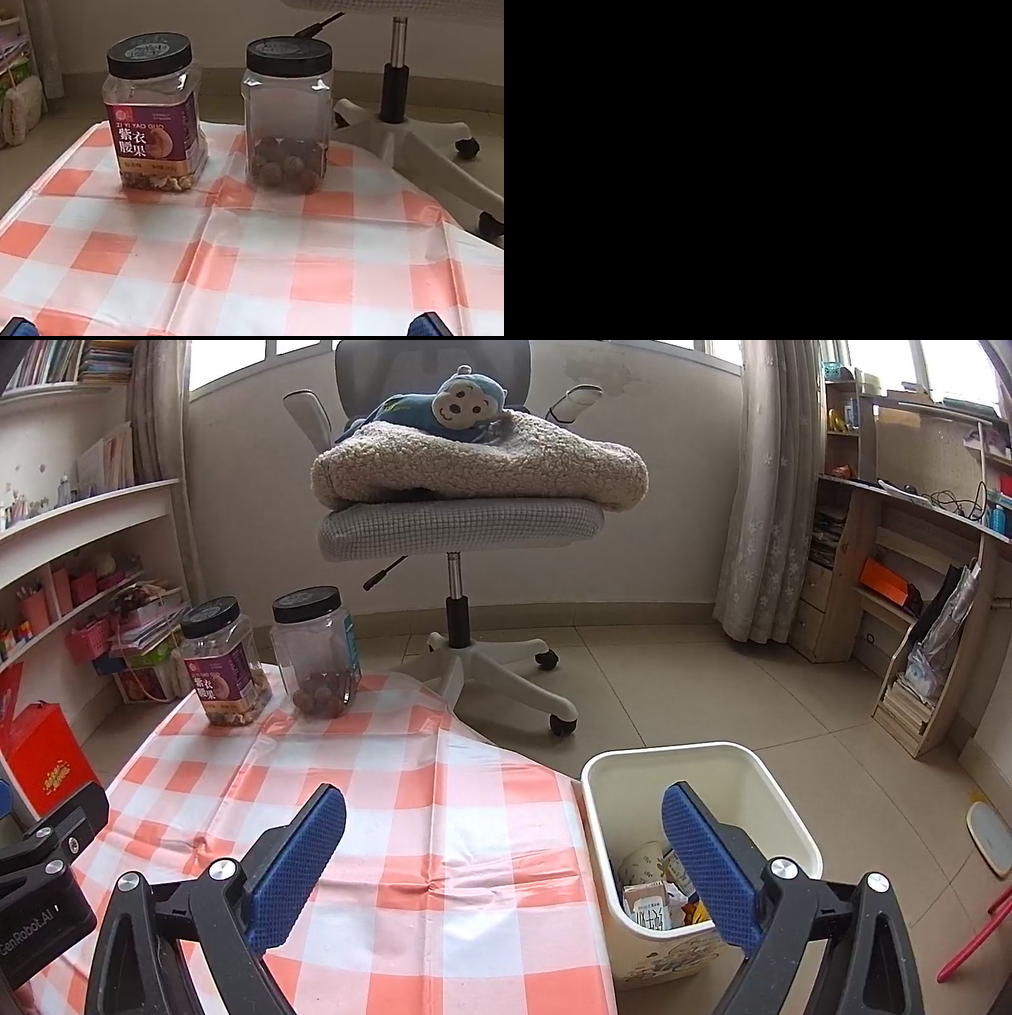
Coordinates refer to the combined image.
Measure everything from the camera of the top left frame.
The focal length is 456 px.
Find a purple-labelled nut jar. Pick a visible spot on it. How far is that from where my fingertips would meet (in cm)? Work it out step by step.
Where the fingertips would meet: at (223, 315), depth ≈ 13.1 cm
Purple-labelled nut jar: at (154, 117), depth ≈ 47.5 cm
Ahead = object depth − fingertip depth = 47.5 − 13.1 = 34.4 cm
Right of the fingertips ≈ -7.4 cm
Down from the fingertips ≈ -11.8 cm
Straight-line distance = √(ahead² + right² + down²) = √(34.4² + (-7.4)² + (-11.8)²) = 37.1 cm
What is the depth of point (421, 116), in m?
1.248
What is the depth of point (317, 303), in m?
0.382
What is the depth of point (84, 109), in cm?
142.4
